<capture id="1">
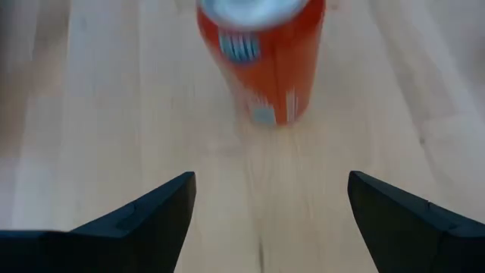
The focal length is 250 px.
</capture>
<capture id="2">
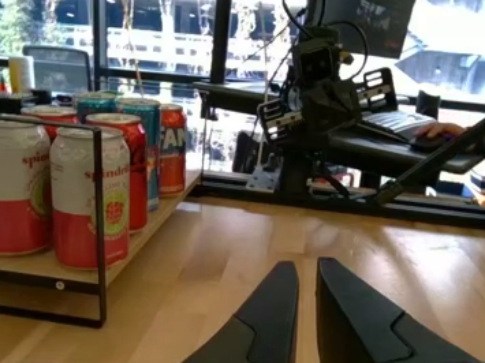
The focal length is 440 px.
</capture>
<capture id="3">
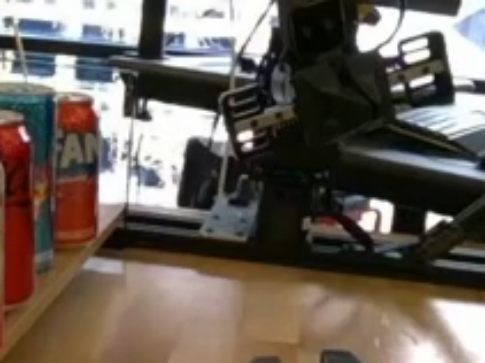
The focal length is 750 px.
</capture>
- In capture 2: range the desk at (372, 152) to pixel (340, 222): 12.4 inches
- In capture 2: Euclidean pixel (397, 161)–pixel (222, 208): 17.2 inches
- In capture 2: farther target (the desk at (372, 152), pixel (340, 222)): the desk at (372, 152)
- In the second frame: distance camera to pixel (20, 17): 126.9 inches
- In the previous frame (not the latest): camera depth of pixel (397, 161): 37.2 inches
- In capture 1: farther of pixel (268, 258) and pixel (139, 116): pixel (139, 116)
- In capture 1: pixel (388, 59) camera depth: 8.4 inches
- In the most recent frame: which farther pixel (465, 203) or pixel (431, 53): pixel (465, 203)
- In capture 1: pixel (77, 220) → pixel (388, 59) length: 12.5 inches
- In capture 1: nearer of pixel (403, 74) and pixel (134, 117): pixel (403, 74)
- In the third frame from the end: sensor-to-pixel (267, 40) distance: 4.3 inches
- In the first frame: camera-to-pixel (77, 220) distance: 8.9 inches
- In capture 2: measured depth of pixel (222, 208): 28.3 inches
